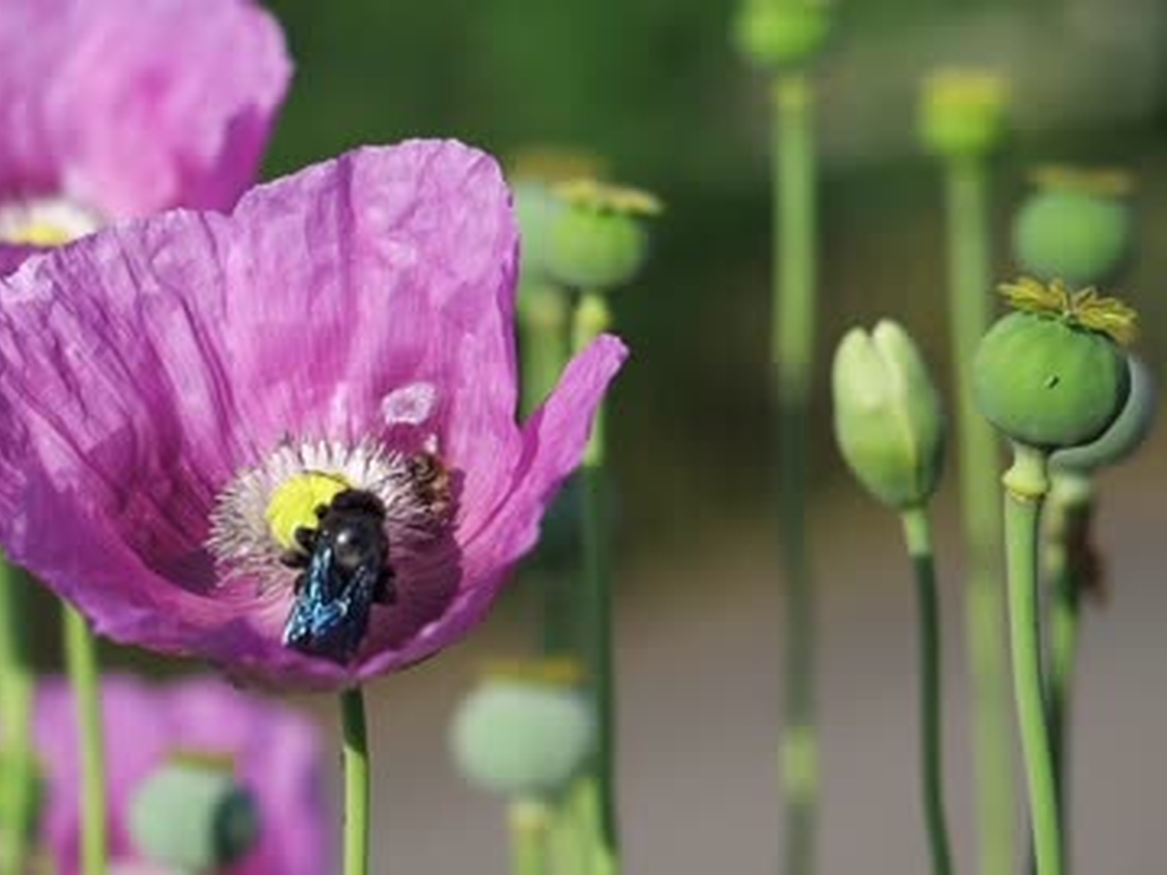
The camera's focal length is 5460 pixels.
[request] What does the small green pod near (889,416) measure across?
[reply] 1.5 cm
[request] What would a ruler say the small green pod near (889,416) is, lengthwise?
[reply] 2.4 cm
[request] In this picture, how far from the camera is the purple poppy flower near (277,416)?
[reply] 75.2 cm
